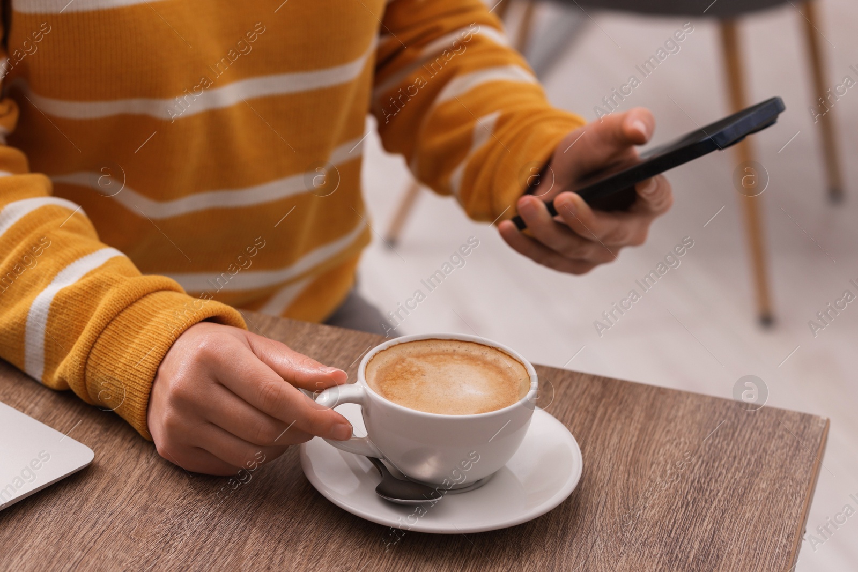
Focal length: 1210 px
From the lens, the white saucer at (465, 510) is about 63 centimeters away.
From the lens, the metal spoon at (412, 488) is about 64 centimeters away.
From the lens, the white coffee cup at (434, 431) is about 62 centimeters away.
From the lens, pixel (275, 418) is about 65 centimeters away.
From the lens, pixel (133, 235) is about 90 centimeters away.
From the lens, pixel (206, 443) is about 65 centimeters away.
